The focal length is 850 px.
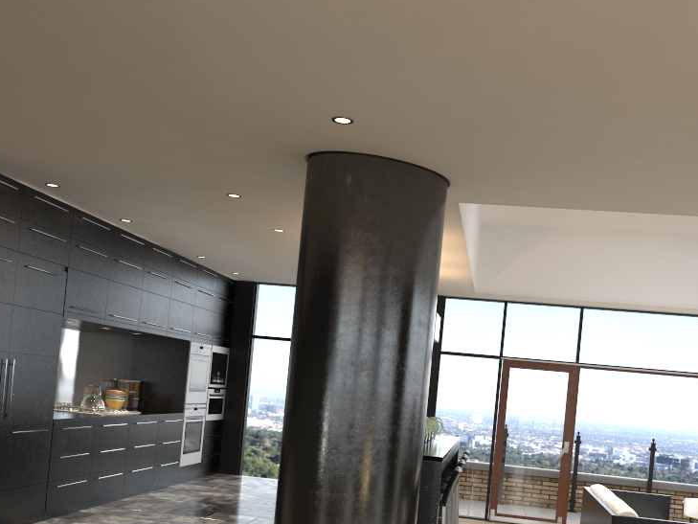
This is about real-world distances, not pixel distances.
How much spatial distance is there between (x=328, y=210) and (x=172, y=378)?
5.55 m

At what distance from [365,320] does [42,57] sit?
1.94 meters

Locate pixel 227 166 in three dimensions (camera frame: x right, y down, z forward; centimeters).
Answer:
(-71, -55, 511)

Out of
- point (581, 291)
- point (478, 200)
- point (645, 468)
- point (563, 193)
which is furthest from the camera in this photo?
point (645, 468)

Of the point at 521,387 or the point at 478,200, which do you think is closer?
the point at 478,200

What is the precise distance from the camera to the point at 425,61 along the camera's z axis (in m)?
3.26

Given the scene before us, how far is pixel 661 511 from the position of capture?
776 centimetres

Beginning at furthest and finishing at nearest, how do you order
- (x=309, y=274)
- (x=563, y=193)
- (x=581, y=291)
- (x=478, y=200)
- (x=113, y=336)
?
(x=581, y=291) > (x=113, y=336) > (x=478, y=200) > (x=563, y=193) > (x=309, y=274)

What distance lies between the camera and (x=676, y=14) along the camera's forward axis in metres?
2.70

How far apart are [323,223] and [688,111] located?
6.13 feet

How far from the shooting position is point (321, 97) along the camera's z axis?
148 inches

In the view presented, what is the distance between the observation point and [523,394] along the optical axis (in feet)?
33.6

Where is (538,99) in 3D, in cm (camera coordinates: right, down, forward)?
(76, -65, 352)

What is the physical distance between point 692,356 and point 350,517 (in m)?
7.06

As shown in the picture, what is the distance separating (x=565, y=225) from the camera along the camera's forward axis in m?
9.88

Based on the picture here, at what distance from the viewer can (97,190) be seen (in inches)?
243

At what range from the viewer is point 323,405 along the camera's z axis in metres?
4.37

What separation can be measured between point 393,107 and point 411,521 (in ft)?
7.42

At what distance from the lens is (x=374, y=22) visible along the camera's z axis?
2.97 m

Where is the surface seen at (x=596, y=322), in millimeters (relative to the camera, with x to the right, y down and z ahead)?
(3022, 735, 10307)

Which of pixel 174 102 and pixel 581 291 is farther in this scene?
pixel 581 291

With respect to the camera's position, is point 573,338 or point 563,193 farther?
point 573,338

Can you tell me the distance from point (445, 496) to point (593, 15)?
4.20 meters
